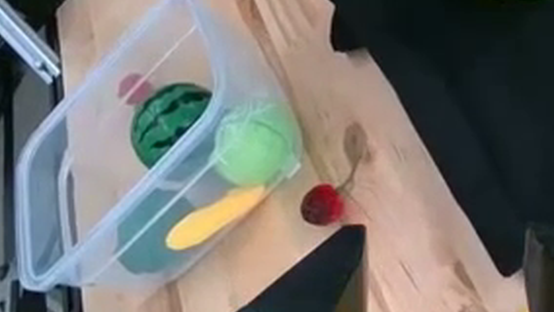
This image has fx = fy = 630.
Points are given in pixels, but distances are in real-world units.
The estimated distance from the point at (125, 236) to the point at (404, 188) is 15.2 cm.
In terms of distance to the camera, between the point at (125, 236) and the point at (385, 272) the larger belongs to the point at (125, 236).
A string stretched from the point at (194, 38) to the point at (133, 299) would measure 18.1 cm.
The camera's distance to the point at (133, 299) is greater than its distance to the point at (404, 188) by 12.9 cm.
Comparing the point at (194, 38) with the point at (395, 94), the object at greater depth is the point at (194, 38).
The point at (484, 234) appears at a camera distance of 26.9 cm.
